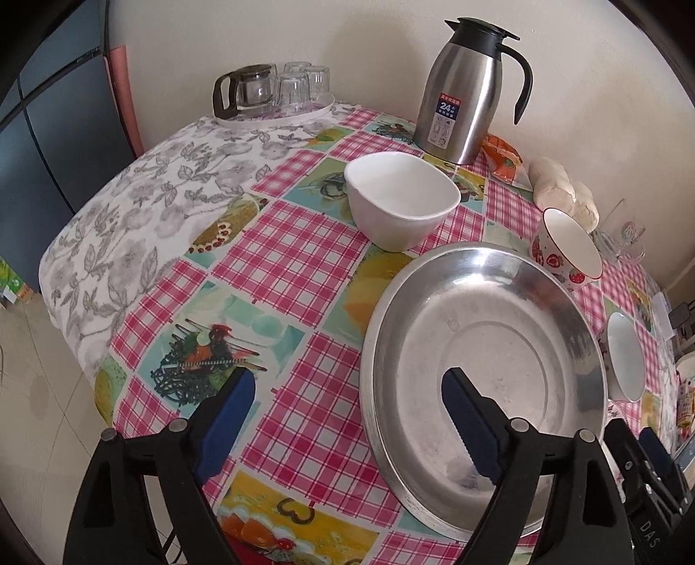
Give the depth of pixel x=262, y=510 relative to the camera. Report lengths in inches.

Depth: 5.5 inches.

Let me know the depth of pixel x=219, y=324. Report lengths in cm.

I'd estimate 21.3 centimeters.

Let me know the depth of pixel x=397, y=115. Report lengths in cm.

Maybe 49.2 centimeters.

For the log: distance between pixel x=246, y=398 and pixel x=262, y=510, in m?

Roughly 0.124 meters in a straight line.

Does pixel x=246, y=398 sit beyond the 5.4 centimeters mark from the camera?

yes

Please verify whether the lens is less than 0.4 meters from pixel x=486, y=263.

yes

